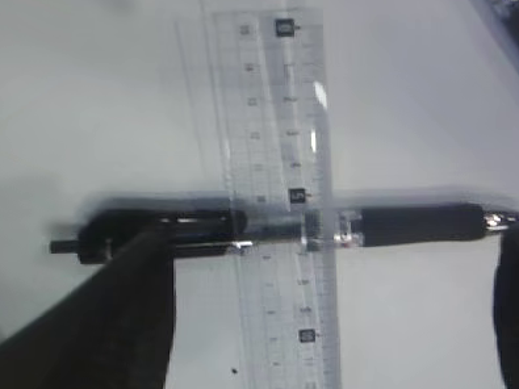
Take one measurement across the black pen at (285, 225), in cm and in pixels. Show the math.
True size ≈ 13.6 cm
Opposite edges: (74, 238), (514, 211)
Size in the image = √((514 − 74)² + (238 − 211)²) = 441 px
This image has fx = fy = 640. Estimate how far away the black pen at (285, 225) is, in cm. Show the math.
Distance from the camera = focal length × true size ÷ size in the image = 640 × 13.6 ÷ 441 = 19.7 cm
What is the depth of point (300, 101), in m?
0.196
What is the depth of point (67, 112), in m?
0.191
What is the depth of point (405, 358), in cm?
22.1
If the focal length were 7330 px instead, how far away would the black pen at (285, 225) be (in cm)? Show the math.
Distance from the camera = focal length × true size ÷ size in the image = 7330 × 13.6 ÷ 441 = 226.0 cm
